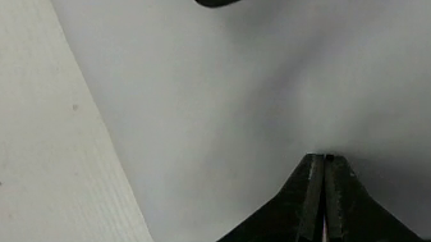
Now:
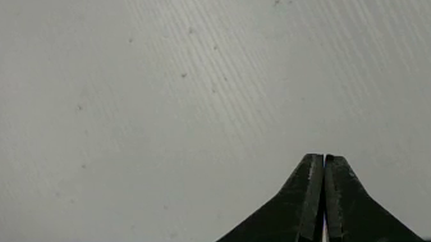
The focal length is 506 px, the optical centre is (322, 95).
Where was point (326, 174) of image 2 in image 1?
on the gripper
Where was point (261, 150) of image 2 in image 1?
out of view
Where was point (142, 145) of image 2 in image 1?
out of view
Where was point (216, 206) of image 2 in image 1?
out of view
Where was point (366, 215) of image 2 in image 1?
on the gripper
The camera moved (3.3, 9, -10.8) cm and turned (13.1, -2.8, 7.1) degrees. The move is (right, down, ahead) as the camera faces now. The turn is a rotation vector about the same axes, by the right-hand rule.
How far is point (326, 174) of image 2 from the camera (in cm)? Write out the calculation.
Match in image 1: it moves with the camera, so can't triangulate
Estimated depth ≈ 12.4 cm
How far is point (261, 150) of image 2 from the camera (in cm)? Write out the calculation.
Match in image 1: out of view, so can't triangulate
Estimated depth ≈ 27.6 cm
